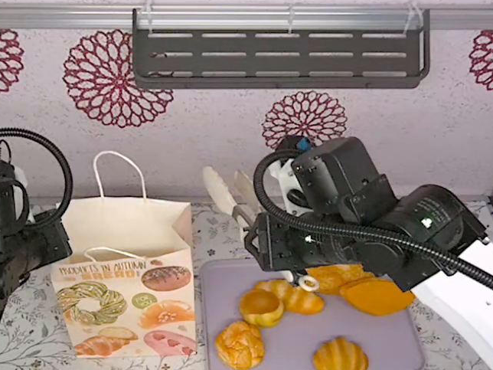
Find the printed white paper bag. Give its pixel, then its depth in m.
(124, 288), 0.865 m
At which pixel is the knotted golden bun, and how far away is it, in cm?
(240, 345), 96.7 cm
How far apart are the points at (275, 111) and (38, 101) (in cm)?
45.8
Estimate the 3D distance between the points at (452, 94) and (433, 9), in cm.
20.7
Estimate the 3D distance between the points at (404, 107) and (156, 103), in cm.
48.5
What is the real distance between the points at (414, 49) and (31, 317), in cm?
81.7
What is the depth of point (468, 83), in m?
1.077
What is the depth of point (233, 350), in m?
0.959
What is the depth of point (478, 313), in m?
0.454
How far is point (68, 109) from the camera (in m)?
1.105
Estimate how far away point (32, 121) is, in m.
1.121
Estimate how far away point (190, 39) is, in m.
0.956
